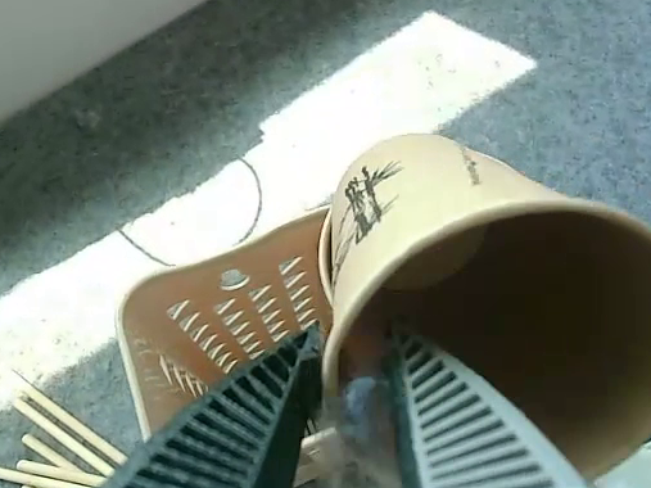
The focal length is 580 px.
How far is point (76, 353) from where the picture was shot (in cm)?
36.4

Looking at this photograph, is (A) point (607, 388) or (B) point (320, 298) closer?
(A) point (607, 388)

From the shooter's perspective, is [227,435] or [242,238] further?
[242,238]

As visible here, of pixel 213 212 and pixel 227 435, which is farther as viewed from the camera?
pixel 213 212

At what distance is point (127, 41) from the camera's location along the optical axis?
47.2 centimetres

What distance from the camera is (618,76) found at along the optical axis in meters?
0.430

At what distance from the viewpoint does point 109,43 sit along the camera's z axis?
0.462 meters

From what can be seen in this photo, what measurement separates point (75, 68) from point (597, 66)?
1.313ft

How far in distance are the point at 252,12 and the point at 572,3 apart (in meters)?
0.259

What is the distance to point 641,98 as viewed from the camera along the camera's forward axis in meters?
0.420

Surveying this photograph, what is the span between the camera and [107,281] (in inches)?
15.12

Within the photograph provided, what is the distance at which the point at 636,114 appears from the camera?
1.359 feet

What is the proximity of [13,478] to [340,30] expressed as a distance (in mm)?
383

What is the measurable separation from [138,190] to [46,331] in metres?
0.111

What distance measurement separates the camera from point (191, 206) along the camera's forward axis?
405 millimetres

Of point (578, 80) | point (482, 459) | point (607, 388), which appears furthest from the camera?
point (578, 80)

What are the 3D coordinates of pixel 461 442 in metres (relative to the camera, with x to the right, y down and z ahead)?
(0.022, 0.032, 0.093)

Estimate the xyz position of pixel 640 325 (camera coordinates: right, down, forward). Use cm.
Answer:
(7.5, 1.9, 13.6)

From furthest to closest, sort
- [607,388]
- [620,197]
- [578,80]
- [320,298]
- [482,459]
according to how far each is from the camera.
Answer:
[578,80]
[620,197]
[320,298]
[607,388]
[482,459]

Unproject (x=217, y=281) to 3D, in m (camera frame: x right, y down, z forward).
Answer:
(-0.042, 0.015, 0.224)

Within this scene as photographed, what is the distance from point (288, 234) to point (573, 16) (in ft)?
1.205

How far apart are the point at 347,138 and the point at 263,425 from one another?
13.28 inches

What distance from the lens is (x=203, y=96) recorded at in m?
0.446
